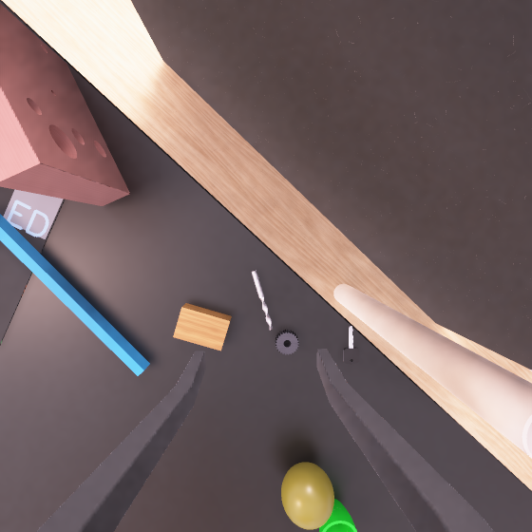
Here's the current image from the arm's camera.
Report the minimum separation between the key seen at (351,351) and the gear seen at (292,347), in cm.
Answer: 6.2
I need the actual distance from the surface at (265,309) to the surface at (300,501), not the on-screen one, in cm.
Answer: 22.7
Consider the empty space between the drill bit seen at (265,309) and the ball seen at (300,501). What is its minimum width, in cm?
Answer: 17.9
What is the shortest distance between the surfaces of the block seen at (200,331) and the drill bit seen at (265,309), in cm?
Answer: 4.1
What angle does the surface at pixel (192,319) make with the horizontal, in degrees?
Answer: 0
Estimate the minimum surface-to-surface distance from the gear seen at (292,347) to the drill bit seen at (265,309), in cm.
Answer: 0.9
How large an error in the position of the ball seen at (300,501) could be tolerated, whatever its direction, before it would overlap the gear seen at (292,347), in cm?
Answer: 14.4
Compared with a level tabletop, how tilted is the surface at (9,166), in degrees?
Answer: 0
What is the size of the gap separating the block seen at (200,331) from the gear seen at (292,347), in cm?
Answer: 6.3
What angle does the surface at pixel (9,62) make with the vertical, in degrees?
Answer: 0
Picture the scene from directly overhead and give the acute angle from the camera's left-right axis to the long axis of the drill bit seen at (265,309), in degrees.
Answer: 74
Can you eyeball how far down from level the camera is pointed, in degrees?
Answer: 84
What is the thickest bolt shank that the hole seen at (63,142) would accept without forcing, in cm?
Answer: 2.9
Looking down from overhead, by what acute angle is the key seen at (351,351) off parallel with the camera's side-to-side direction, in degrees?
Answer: 88
